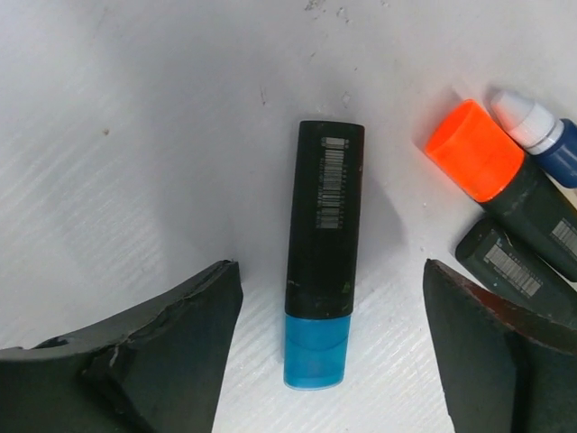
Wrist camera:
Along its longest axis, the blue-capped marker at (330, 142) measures 105 mm.
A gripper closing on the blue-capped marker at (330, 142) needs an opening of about 26 mm.
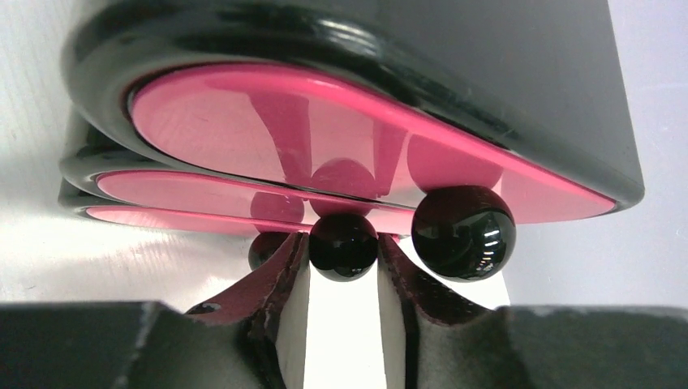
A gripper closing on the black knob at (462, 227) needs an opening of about 32 mm.
